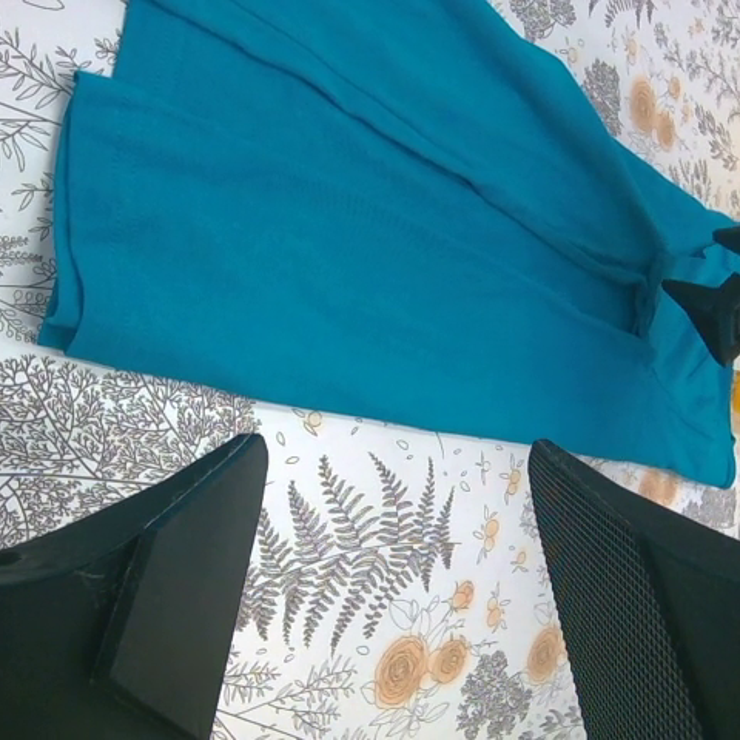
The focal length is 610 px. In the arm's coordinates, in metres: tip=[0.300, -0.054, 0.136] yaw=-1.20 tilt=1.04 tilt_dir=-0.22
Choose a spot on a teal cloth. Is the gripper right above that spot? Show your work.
Teal cloth: pixel (353, 207)
Going straight down, the gripper lands at: (184, 402)
Error right in the image ≈ 0.080 m
Error up in the image ≈ 0.085 m
Image right, in the arm's axes = (cos(yaw), sin(yaw)) = (cos(-1.20), sin(-1.20)) = (0.362, -0.932)
Image up, in the arm's axes = (-sin(yaw), cos(yaw)) = (0.932, 0.362)
Move = error right × image right + error up × image up = 0.080 × (0.362, -0.932) + 0.085 × (0.932, 0.362) = (0.108, -0.044) m
Target = tip + move = (0.300, -0.054) + (0.108, -0.044) = (0.408, -0.098) m
Length of the move = √(0.108² + (-0.044)²) = 0.117 m
Lined up (within 0.02 m)? 0.117 ≥ 0.02, so no
